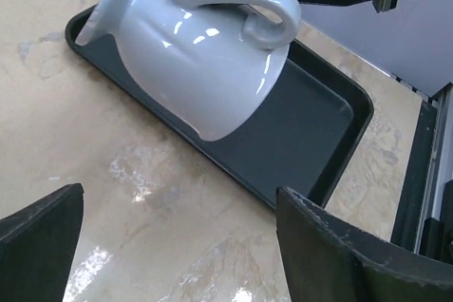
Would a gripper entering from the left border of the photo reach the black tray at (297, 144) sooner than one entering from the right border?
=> no
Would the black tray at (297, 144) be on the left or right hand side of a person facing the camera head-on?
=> left
